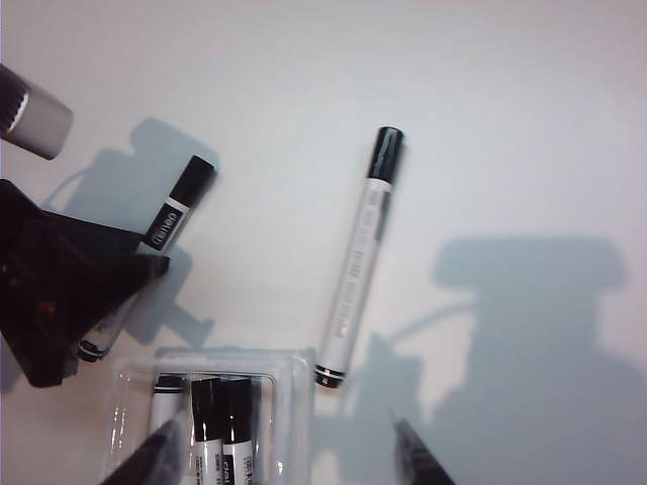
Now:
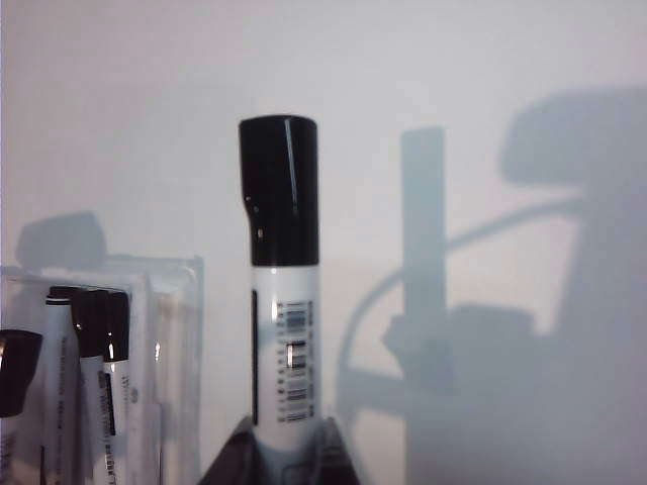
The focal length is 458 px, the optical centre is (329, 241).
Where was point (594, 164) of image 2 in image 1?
[628, 281]
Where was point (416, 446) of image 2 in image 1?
out of view
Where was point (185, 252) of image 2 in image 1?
[296, 343]
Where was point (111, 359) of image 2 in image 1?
[232, 441]
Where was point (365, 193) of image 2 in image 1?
[461, 297]
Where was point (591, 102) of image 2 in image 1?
[620, 242]
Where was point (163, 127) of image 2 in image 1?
[275, 241]
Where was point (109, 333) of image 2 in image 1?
[231, 417]
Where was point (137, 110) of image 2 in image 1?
[250, 227]
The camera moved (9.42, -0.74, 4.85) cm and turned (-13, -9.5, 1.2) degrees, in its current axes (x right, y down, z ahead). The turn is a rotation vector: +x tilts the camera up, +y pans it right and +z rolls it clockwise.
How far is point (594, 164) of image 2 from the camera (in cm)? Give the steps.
Same point in image 1: (628, 281)
Lens distortion: small
With the camera's turn undone = (628, 281) rotated by (13, 9.5, -1.2) degrees = (754, 166)
Disparity in x = 754 − 594 = 160 px
Pixels from centre = 754 − 329 = 425 px
Depth = (focal length × move right − pixels from centre × move ahead) / disparity = (458 × 9.42 − 425 × 4.85) / 160 = (4314.36 − 2061.25) / 160 = 2253.11 / 160 = 14.1 cm
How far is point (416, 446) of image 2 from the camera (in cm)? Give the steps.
Same point in image 1: out of view, so can't triangulate
Depth by eye ≈ 16.7 cm
